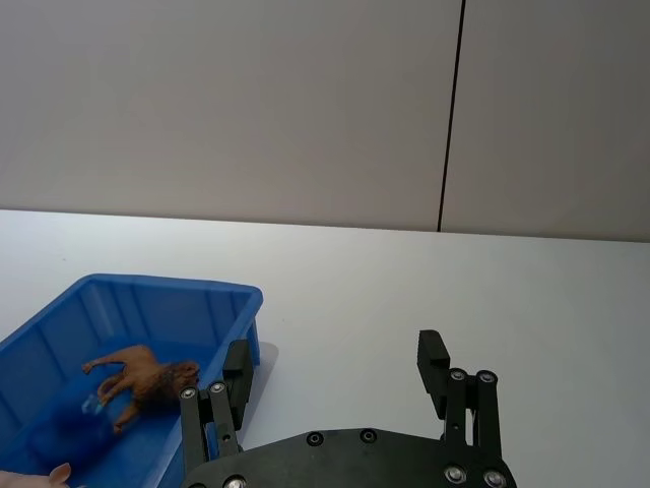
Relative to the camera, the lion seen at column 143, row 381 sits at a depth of 309 millimetres.
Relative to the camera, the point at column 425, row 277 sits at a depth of 483 millimetres.
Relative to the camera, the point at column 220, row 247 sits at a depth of 561 millimetres.
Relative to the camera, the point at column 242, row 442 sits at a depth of 301 millimetres.
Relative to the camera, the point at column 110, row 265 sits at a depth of 528 millimetres.
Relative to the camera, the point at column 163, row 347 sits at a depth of 390 millimetres.
